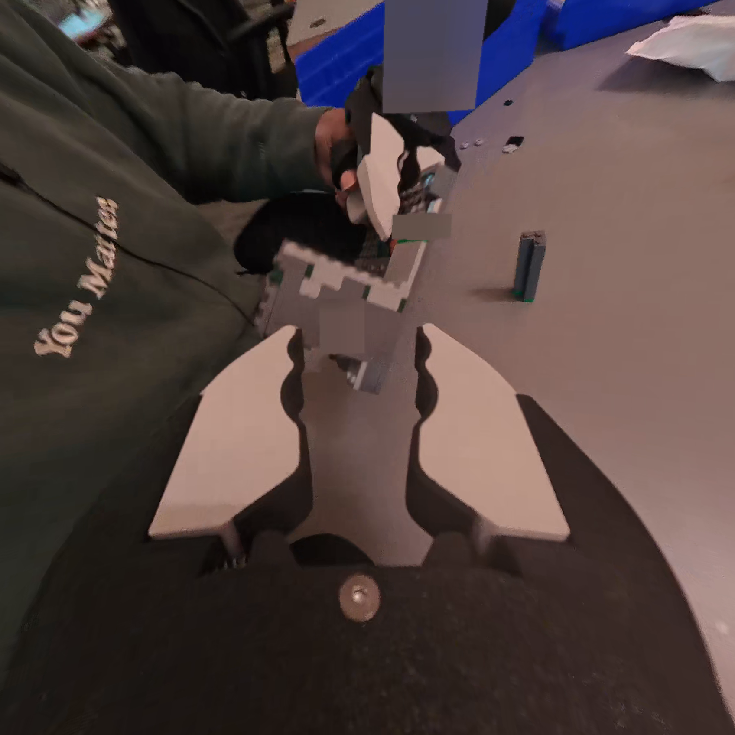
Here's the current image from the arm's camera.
Query: what depth is the grey table at (618, 340) at
A rough figure will do. Don't use digits.
Result: two hundred sixty-four millimetres
Query: Need the farther of the surface at (295, 490) and the surface at (397, 648) from the camera.
Result: the surface at (295, 490)
Query: Measured from the camera, is the surface at (372, 593) farther than the tall grey brick pillar at (528, 266)? Yes or no?
Result: no
Query: So how far away from us is the surface at (326, 235) in this picture? A rough figure will do. Don't use digits.
Result: three hundred eighty-one millimetres
Query: Any idea how far the surface at (372, 593) is from the tall grey brick pillar at (528, 266)? A rough figure will do. Don't use digits.
Result: two hundred seventy-four millimetres
